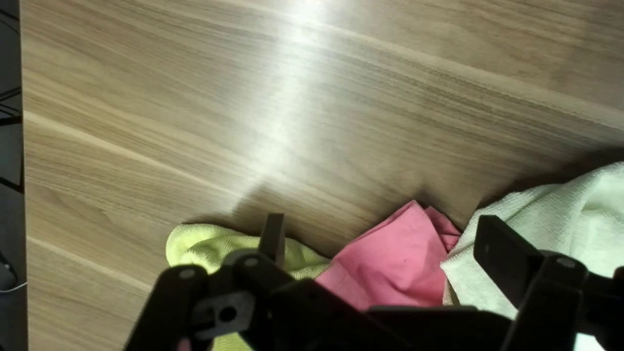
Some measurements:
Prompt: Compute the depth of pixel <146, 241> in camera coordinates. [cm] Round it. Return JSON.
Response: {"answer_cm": 41}

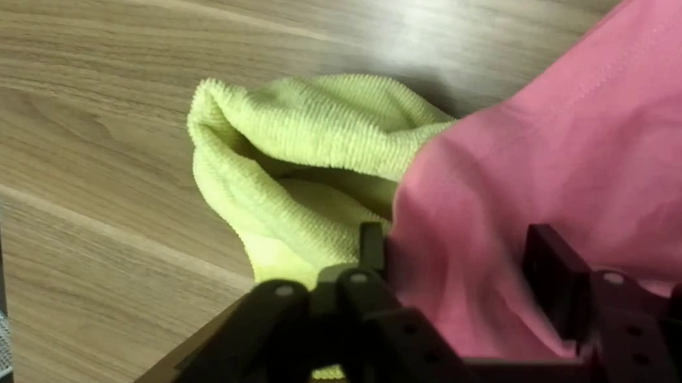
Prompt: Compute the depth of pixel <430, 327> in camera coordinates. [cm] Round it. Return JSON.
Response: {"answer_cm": 10}

